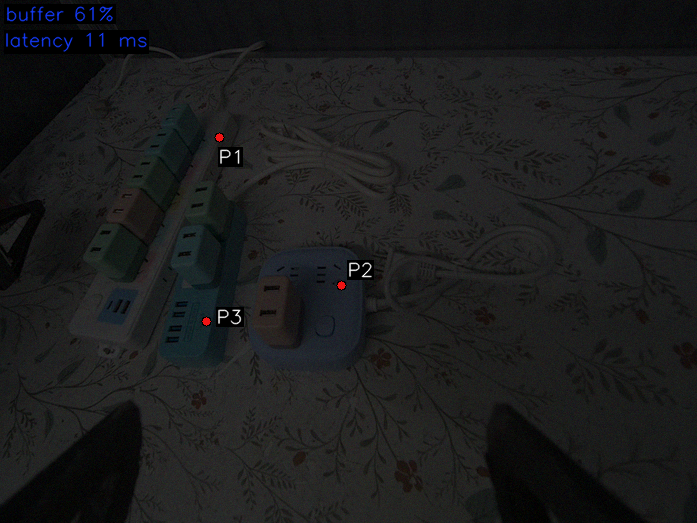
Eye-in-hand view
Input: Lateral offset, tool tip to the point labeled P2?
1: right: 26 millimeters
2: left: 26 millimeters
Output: 1
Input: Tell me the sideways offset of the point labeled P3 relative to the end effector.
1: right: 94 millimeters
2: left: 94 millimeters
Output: 2
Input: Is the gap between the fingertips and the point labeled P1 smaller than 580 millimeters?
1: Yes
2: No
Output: 1
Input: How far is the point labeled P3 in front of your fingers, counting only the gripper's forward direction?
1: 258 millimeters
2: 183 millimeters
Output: 2
